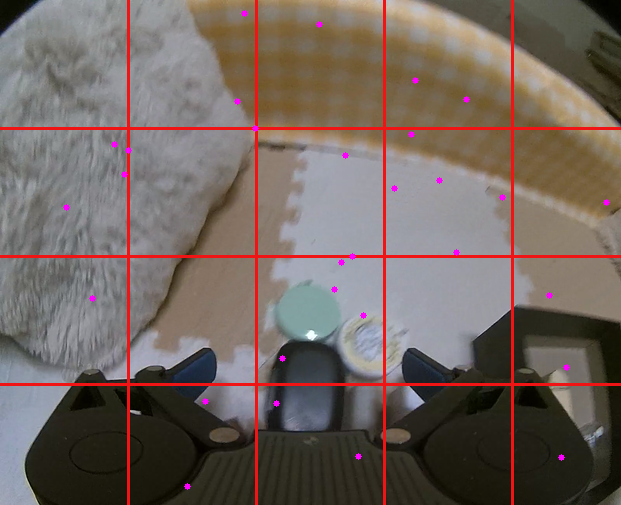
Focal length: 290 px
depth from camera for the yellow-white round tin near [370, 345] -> 207 mm.
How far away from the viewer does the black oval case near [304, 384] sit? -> 175 mm.
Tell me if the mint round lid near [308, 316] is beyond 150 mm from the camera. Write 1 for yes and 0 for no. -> 1
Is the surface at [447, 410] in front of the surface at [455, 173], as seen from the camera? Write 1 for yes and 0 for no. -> 1
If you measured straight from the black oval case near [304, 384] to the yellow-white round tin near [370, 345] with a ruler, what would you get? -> 60 mm.
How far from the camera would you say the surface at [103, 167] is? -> 136 mm.
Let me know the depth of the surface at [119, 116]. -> 134 mm.
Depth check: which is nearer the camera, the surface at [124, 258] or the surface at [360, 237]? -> The surface at [124, 258].
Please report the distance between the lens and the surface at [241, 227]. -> 282 mm.
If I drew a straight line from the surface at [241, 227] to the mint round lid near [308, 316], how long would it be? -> 122 mm.
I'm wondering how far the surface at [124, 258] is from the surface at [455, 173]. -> 426 mm.
